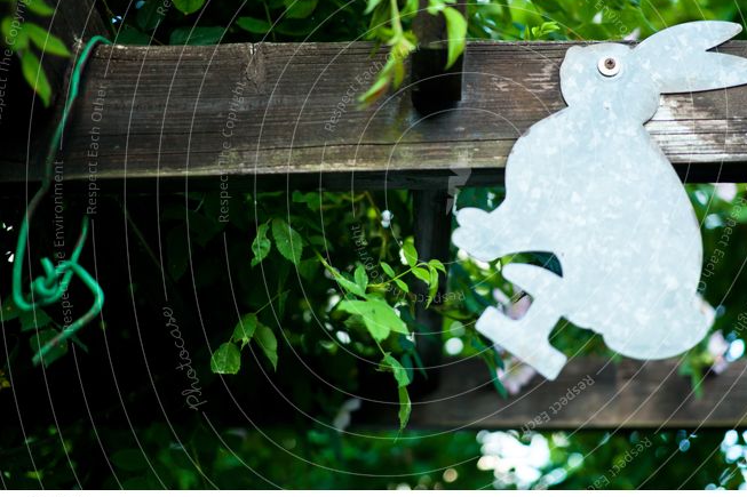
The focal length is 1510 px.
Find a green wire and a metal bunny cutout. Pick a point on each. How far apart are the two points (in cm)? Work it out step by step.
Green wire: at (65, 266), depth ≈ 127.3 cm
Metal bunny cutout: at (608, 203), depth ≈ 120.0 cm
Offset in the image plane ≈ 45.3 cm
Depth offset = 127.3 − 120.0 = 7.3 cm
Total distance = √(offset in the image plane² + depth offset²) = √(45.3² + 7.3²) = 45.9 cm
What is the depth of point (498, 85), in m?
1.289
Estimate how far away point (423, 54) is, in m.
1.203
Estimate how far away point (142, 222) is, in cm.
152.1
